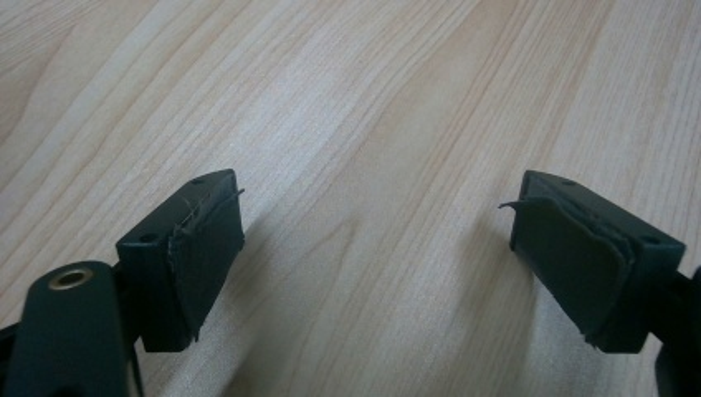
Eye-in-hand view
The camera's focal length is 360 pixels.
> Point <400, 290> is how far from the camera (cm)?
9.9 cm
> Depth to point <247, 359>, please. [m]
0.091 m
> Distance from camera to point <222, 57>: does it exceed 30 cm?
nope
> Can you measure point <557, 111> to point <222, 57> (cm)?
12.2 cm
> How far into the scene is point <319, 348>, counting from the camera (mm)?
92 mm
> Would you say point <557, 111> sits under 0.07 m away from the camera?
nope
